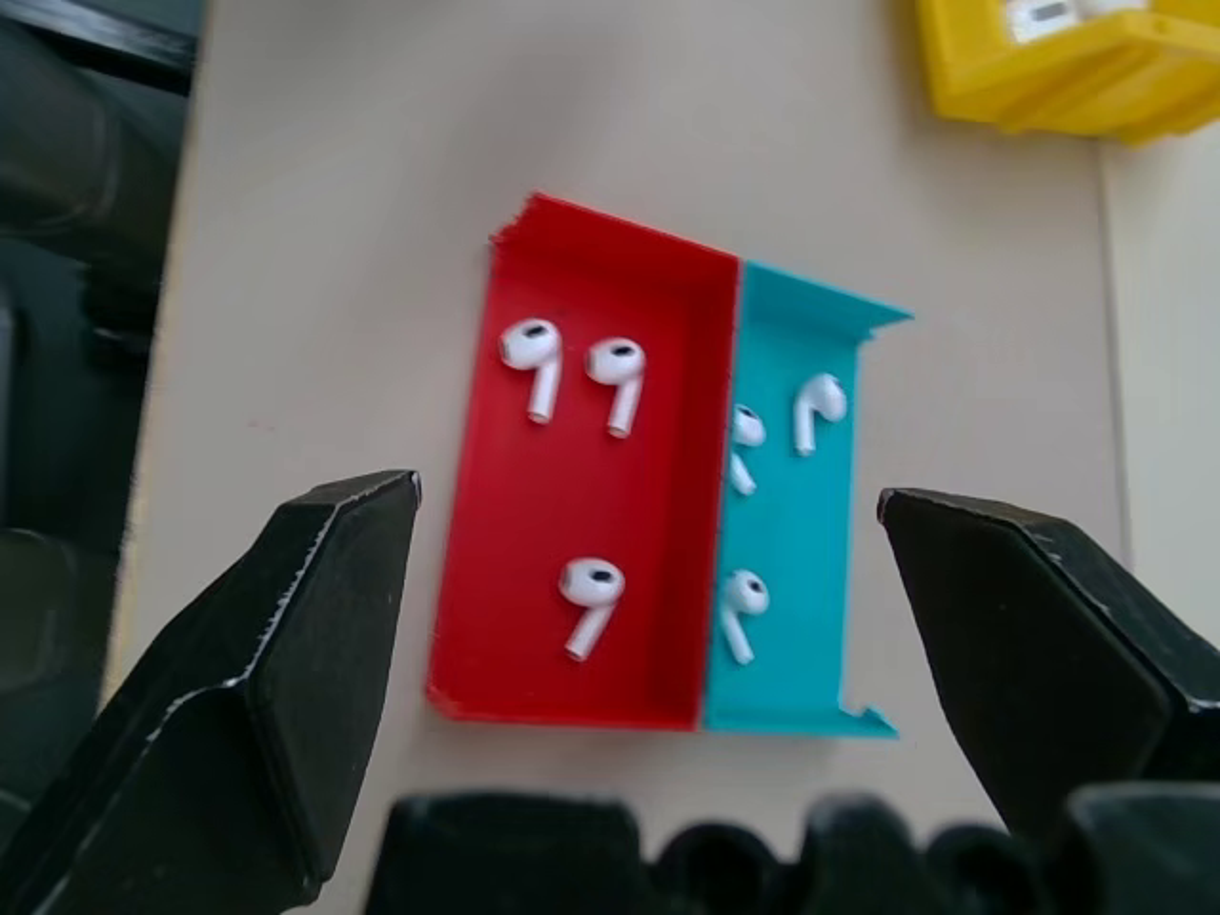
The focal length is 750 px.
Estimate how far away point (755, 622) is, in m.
0.26
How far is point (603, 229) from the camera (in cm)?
22.9
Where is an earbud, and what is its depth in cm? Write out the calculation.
Pixel: (530, 344)
Opposite edges: (520, 323), (555, 400)
Apparent size = sqrt((555 - 520)^2 + (400 - 323)^2) = 85 px
Real size ≈ 2.6 cm
Depth = focal length * real size / apparent size = 750 * 2.6 / 85 = 22.9 cm
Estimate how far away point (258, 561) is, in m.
0.07
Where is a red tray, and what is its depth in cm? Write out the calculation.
Pixel: (553, 494)
Opposite edges: (464, 451), (719, 485)
Apparent size = sqrt((719 - 464)^2 + (485 - 451)^2) = 257 px
Real size ≈ 7.9 cm
Depth = focal length * real size / apparent size = 750 * 7.9 / 257 = 23.1 cm
